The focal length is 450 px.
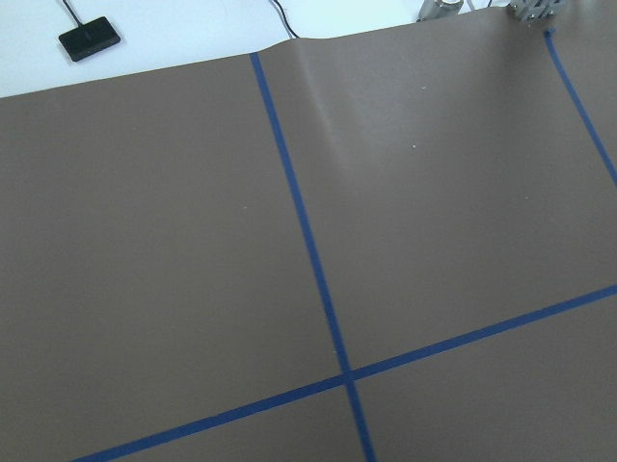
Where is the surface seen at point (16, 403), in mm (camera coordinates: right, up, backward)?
(-263, -154, -401)

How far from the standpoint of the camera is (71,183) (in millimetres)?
458

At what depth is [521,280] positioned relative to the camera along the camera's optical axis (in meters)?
0.488

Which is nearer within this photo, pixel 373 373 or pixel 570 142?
pixel 373 373

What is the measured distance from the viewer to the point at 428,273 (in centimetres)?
47.6

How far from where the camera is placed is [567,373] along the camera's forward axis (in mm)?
465

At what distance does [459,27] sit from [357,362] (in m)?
0.436

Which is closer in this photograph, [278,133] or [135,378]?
[135,378]

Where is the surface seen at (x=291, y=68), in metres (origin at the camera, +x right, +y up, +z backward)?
(-0.020, 0.192, -0.522)

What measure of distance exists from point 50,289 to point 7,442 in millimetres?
138

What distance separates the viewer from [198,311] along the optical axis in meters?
0.439

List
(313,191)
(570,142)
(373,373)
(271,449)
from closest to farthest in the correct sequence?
1. (271,449)
2. (373,373)
3. (313,191)
4. (570,142)

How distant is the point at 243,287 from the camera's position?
0.450 meters

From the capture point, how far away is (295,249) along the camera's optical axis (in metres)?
0.466

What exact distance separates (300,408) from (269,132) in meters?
0.291

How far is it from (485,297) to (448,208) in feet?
0.343

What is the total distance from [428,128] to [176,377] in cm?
38.5

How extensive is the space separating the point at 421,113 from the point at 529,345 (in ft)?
0.932

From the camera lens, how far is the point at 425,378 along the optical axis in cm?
44.6

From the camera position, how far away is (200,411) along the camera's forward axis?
0.417m

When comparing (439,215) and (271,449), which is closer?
(271,449)

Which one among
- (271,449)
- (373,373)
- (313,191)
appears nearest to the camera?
(271,449)

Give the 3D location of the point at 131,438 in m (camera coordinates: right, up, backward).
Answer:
(-0.160, -0.187, -0.405)
